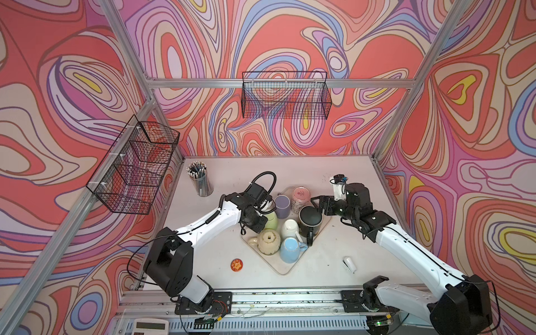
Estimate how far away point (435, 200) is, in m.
0.818
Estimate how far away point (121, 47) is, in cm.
77.3
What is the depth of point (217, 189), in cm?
108.1
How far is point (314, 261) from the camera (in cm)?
85.3
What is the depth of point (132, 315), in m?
0.734
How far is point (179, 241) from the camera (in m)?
0.460
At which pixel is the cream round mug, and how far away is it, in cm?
(269, 241), 81.1 cm
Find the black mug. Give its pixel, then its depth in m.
(309, 223), 0.826 m
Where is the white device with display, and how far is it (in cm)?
(140, 326), 68.5 cm
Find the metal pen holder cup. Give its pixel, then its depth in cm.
(203, 186), 100.8 cm
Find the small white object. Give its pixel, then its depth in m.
(347, 260), 0.818 m
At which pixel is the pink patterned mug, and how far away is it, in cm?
(300, 195), 91.9 cm
